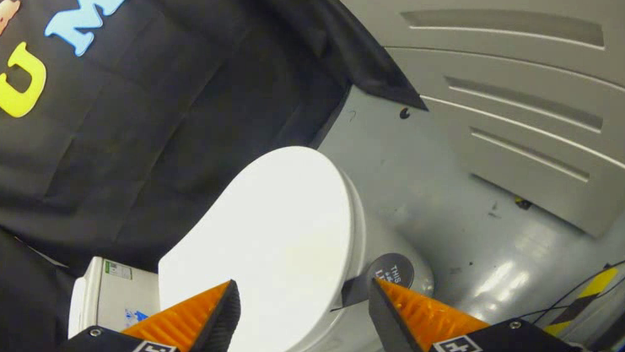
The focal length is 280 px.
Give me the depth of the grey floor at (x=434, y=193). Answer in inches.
Approximately 25.8 inches.
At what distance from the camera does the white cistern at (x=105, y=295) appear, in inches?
It's 14.0 inches away.
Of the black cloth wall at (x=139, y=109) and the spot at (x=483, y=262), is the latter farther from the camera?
nope
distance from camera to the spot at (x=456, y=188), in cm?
Close to 61.6 centimetres.
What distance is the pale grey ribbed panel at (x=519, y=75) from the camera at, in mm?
202 millimetres.
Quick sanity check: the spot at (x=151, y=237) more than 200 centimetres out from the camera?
nope
